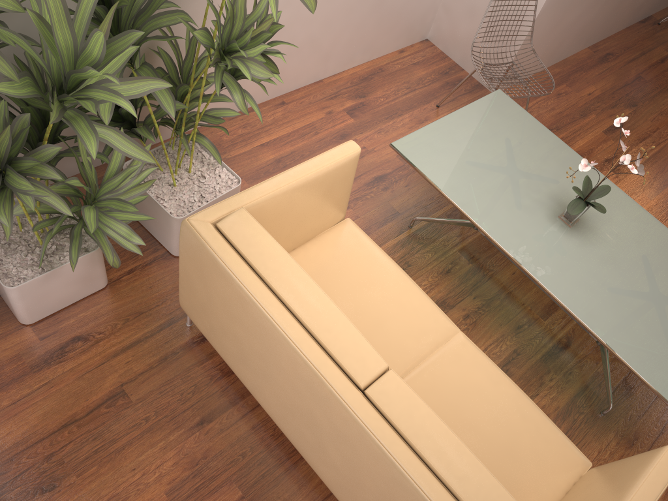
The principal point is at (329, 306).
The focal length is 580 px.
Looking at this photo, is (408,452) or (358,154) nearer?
(408,452)

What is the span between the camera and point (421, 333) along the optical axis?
2495mm

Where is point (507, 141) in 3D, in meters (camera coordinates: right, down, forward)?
(0.96, -0.89, 3.10)

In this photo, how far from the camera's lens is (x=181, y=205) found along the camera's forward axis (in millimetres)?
2751

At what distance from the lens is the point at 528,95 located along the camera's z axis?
11.6 ft

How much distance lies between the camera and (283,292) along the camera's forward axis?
1.97 meters

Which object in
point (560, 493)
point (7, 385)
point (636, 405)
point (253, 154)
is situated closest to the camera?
point (560, 493)

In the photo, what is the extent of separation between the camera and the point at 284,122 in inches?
143

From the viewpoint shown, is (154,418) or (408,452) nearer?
(408,452)

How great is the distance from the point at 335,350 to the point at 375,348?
0.55m

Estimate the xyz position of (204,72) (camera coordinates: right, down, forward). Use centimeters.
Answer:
(-51, -95, 235)

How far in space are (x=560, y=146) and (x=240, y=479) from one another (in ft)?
7.95

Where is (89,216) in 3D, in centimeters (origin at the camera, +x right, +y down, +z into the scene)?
(-91, -34, 218)

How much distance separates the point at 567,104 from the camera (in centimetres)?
442

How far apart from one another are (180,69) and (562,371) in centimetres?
245

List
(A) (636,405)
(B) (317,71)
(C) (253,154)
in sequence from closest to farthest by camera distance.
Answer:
(A) (636,405)
(C) (253,154)
(B) (317,71)

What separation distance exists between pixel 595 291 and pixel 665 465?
36.3 inches

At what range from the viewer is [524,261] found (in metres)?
2.65

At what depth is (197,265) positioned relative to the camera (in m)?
2.17

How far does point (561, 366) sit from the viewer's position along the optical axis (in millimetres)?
3092

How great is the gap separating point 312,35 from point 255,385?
7.59ft

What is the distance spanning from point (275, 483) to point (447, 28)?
3.55 metres

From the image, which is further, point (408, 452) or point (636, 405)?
point (636, 405)
